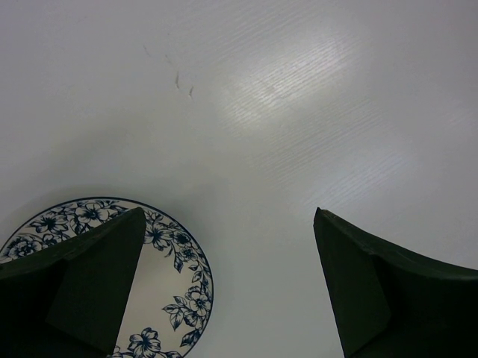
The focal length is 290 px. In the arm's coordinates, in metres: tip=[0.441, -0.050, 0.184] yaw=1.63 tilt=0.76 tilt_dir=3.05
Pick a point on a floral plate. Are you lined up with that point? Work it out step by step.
Floral plate: pixel (172, 294)
Spot straight below the gripper: (214, 177)
Offset right in the image ≈ -0.050 m
Offset up in the image ≈ -0.130 m
Image right, in the arm's axes = (cos(yaw), sin(yaw)) = (cos(1.63), sin(1.63)) = (-0.059, 0.998)
Image up, in the arm's axes = (-sin(yaw), cos(yaw)) = (-0.998, -0.059)
Move = offset right · image right + offset up · image up = -0.050 · (-0.059, 0.998) + (-0.130) · (-0.998, -0.059) = (0.133, -0.042) m
Target = tip + move = (0.441, -0.050) + (0.133, -0.042) = (0.574, -0.092) m
Distance to move = √(0.133² + (-0.042)²) = 0.139 m
Lined up (within 0.02 m)? 0.139 ≥ 0.02, so no
